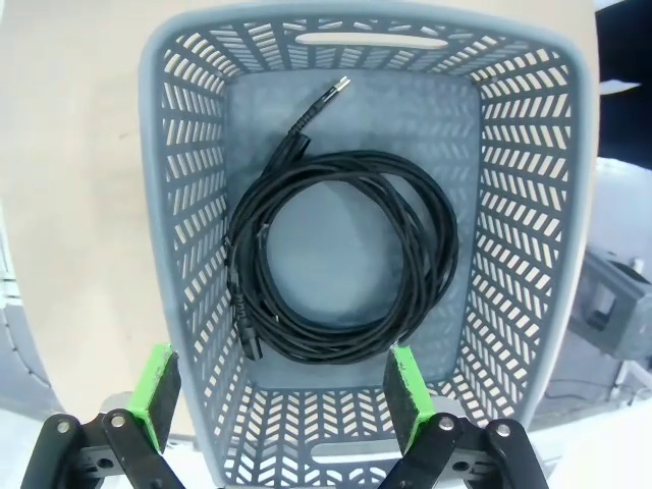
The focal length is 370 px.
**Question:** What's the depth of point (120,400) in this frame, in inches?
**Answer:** Approx. 3.7 in

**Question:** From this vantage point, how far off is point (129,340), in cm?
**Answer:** Approx. 32.2 cm

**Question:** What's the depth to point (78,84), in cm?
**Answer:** Approx. 24.5 cm

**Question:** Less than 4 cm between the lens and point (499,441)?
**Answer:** No

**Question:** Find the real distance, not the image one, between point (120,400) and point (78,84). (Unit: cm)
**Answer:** Approx. 28.6 cm

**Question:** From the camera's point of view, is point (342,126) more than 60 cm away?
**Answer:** No

